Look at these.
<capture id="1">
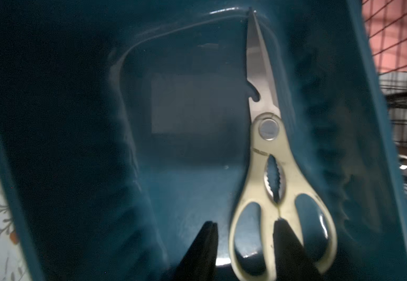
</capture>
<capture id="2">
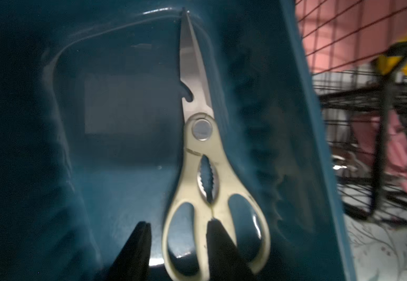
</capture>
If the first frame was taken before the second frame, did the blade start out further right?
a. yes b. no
a
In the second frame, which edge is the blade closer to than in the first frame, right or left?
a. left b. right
a
